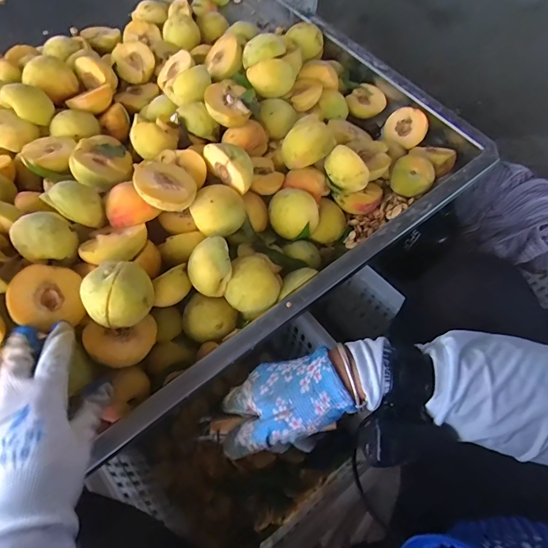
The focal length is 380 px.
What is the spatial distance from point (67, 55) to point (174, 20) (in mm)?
175

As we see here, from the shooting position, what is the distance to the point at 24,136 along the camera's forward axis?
0.490 m

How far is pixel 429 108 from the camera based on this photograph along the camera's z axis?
549 millimetres

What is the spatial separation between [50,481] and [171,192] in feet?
0.857

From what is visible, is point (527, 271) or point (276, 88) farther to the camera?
point (527, 271)

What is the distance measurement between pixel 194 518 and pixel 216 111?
61.7cm

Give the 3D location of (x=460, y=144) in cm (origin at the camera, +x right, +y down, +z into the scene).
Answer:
(25.8, -17.9, 53.1)

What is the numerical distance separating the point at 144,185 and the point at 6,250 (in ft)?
0.493

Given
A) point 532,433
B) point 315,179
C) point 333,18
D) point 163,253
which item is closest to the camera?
point 532,433

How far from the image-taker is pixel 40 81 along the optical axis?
1.680 feet

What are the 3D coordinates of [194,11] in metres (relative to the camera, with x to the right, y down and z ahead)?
(-0.145, -0.476, 0.696)

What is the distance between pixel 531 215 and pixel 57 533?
774 millimetres

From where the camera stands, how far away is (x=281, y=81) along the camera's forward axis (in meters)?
0.505

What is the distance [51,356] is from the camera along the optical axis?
30.7 centimetres

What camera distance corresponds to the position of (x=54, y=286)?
363 millimetres

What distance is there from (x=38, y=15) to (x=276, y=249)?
673 millimetres

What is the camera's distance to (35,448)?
0.261m

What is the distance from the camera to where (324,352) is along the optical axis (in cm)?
32.7

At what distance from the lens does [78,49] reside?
58.7 centimetres

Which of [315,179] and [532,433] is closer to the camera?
[532,433]

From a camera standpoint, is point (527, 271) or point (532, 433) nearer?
point (532, 433)

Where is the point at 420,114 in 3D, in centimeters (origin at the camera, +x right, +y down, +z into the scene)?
(20.7, -22.4, 54.0)

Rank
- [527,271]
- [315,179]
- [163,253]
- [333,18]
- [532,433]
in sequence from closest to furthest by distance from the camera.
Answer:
[532,433]
[163,253]
[315,179]
[527,271]
[333,18]
